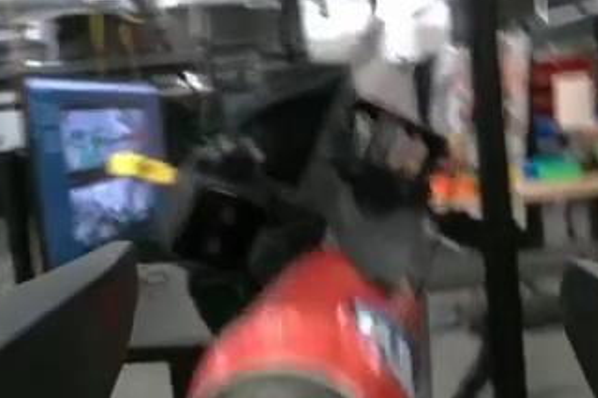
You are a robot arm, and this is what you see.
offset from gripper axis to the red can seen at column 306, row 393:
0.01 m left and 0.05 m down
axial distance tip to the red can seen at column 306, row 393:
0.03 m
